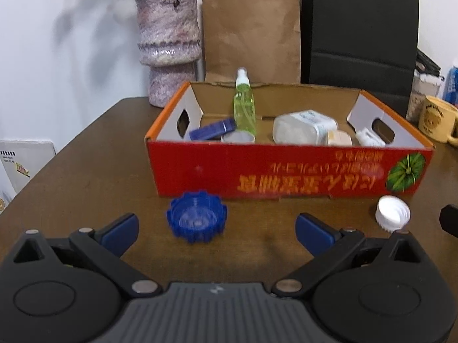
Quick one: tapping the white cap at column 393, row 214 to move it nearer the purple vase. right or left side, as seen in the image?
right
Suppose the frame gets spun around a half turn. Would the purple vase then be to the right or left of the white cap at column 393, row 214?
right
